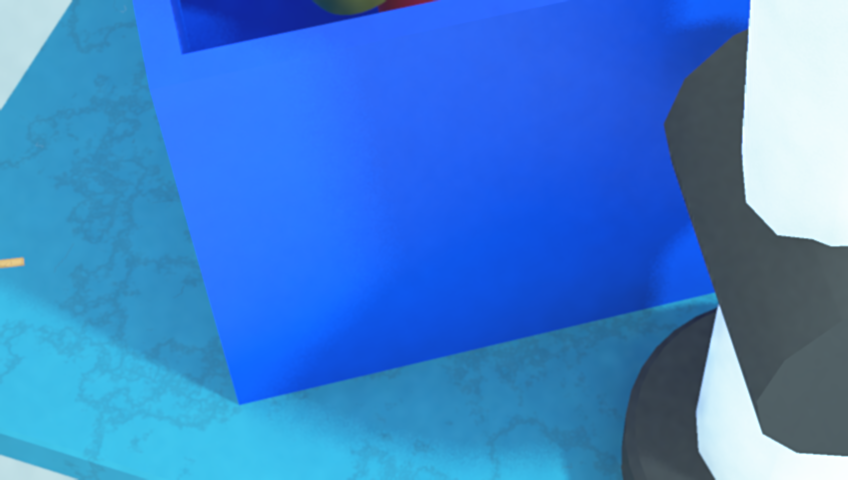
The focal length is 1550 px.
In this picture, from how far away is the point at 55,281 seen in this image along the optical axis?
75.5cm

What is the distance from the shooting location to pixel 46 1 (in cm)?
128.4

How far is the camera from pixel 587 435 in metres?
0.694

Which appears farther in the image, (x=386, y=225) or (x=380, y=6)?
(x=380, y=6)

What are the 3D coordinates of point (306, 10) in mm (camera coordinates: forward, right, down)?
(849, -65, -126)

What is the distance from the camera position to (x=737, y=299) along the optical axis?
1.660 feet

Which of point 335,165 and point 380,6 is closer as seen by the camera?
point 335,165

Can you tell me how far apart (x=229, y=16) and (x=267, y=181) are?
0.936 ft

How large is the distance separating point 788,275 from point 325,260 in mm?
218

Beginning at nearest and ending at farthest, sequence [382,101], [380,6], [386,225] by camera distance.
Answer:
[382,101]
[386,225]
[380,6]

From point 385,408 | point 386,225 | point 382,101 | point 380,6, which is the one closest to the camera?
point 382,101

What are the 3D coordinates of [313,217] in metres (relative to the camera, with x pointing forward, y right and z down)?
(0.611, -0.044, -0.009)

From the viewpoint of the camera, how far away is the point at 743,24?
0.582 metres

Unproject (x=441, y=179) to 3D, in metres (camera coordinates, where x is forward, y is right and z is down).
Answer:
(0.612, 0.007, -0.024)

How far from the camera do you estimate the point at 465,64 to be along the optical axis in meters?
0.561

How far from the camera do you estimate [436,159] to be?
1.972 ft

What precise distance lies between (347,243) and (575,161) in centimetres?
9.8

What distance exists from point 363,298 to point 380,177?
8.1cm

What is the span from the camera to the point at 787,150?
45.4 centimetres

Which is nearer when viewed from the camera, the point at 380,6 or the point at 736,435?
the point at 736,435

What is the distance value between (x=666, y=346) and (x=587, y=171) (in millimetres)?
96

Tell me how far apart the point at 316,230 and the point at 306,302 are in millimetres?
50

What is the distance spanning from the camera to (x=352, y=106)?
0.564 meters
